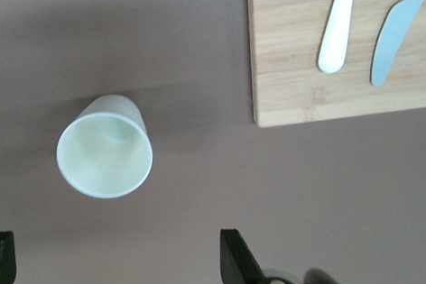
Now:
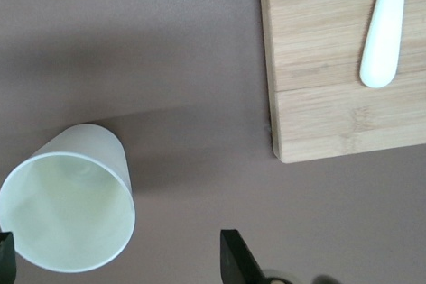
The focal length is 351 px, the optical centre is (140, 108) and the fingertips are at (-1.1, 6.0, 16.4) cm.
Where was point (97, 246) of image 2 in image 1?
[123, 180]
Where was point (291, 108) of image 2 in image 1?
[267, 86]
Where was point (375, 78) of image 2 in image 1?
[329, 66]
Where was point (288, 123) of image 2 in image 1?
[264, 97]
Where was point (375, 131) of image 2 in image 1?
[328, 104]
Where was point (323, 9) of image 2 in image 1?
[293, 13]
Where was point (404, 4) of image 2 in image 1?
[351, 11]
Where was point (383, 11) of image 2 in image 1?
[335, 17]
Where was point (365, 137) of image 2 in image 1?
[321, 109]
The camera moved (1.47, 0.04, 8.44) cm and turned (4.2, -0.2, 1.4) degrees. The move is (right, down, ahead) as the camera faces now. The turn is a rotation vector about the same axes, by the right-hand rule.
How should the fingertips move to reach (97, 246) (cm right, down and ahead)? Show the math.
Match in image 1: (123, 180)
Lens distortion: small
With the camera's turn undone = (123, 180) rotated by (-4.2, 0.2, -1.4) degrees = (126, 208)
Disparity in y = 208 - 246 = -38 px
Pixels from centre = 208 - 108 = 100 px
Depth = (focal length · move down - pixels from centre · move ahead) / disparity = (351 · 0.04 - 100 · 8.44) / (-38) = (14.04 - 844) / (-38) = -829.96 / (-38) = 21.8 cm
Right of the camera = (x - centre x) · depth / focal length = (97 - 140) · 21.8 / 351 = -2.7 cm
Down from the camera = (y - centre y) · depth / focal length = (246 - 108) · 21.8 / 351 = 8.6 cm
From the fingertips = (right, down, depth) - fingertips = (-2.7, 8.6, 21.8) - (-1.1, 6.0, 16.4) = (-1.6, 2.6, 5.4) cm
Between the fingers? no
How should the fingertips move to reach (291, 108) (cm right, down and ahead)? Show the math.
Match in image 1: (267, 86)
Lens distortion: small
With the camera's turn undone = (267, 86) rotated by (-4.2, 0.2, -1.4) degrees = (268, 109)
Disparity in x = 268 - 291 = -23 px
Pixels from centre = 268 - 140 = 128 px
Depth = (focal length · move right - pixels from centre · move ahead) / disparity = (351 · 1.47 - 128 · 8.44) / (-23) = (515.97 - 1080.32) / (-23) = -564.35 / (-23) = 24.5 cm
Right of the camera ≈ 10.7 cm
Down from the camera ≈ 0.0 cm
From the fingertips = (right, down, depth) - fingertips = (10.7, 0.0, 24.5) - (-1.1, 6.0, 16.4) = (11.8, -6.0, 8.1) cm
Between the fingers? no
